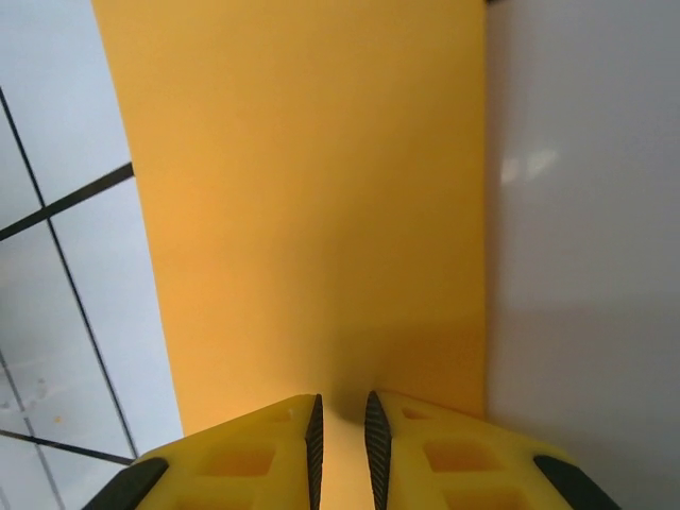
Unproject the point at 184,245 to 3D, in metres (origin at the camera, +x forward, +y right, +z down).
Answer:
(0.110, -0.041, -0.004)

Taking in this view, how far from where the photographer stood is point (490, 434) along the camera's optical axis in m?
0.07

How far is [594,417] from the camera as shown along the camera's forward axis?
6.9cm

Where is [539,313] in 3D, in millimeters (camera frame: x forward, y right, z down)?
(69, 33, 9)

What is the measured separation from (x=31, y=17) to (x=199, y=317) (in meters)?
0.10

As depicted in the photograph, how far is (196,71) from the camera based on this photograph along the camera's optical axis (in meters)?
0.09

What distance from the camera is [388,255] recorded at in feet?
0.26

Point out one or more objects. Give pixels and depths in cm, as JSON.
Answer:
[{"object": "paper", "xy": [309, 191], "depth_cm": 8.5}]

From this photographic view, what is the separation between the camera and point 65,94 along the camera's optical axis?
0.12m

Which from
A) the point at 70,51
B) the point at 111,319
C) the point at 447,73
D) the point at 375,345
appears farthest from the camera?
the point at 111,319

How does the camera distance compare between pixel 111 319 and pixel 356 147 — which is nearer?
pixel 356 147

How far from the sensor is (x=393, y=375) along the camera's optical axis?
86 millimetres

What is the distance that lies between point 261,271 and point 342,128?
0.127ft

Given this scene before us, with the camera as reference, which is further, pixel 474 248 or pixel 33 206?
pixel 33 206

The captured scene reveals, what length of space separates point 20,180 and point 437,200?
0.508 feet

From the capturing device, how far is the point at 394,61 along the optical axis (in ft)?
0.23

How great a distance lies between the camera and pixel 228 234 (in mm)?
100

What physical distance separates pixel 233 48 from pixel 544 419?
9.3 cm
